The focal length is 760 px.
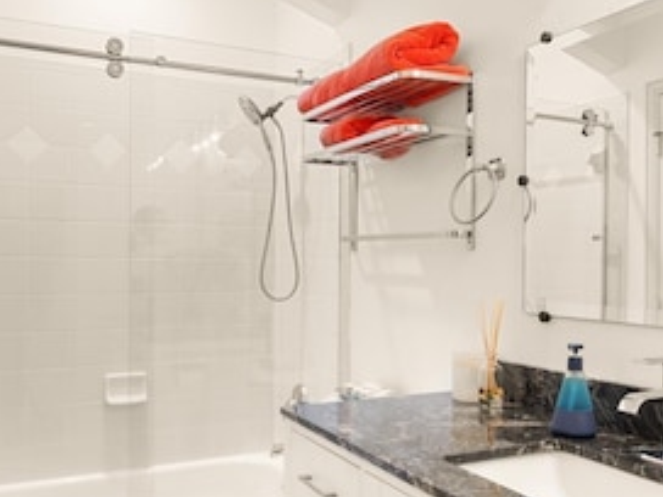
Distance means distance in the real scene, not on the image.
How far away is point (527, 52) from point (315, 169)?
4.35 ft

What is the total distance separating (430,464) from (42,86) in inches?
92.6

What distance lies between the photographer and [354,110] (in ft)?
7.79

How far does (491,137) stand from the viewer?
2.09 meters

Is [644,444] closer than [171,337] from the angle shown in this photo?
Yes

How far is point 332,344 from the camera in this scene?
9.72ft

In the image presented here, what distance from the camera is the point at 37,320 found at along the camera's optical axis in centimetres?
308

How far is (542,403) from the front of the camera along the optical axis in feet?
6.07

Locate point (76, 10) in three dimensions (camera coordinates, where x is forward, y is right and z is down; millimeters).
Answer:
(3355, -1086, -1020)

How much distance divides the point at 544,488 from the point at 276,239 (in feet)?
6.24

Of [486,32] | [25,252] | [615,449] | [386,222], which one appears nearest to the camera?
[615,449]

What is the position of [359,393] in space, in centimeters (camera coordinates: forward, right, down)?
(248, 10, 48)

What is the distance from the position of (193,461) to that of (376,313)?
1065 millimetres

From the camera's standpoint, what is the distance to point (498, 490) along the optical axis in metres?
1.19

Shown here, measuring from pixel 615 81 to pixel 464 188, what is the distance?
0.62 metres

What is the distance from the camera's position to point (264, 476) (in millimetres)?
3171

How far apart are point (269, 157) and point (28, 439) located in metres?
1.48

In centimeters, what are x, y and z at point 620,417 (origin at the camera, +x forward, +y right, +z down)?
(162, 63, 37)

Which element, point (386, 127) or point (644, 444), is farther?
point (386, 127)

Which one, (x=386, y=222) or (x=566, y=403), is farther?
(x=386, y=222)

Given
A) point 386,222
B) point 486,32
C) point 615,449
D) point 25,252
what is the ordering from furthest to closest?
1. point 25,252
2. point 386,222
3. point 486,32
4. point 615,449

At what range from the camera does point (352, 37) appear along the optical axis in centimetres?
285

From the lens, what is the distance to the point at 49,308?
10.1ft
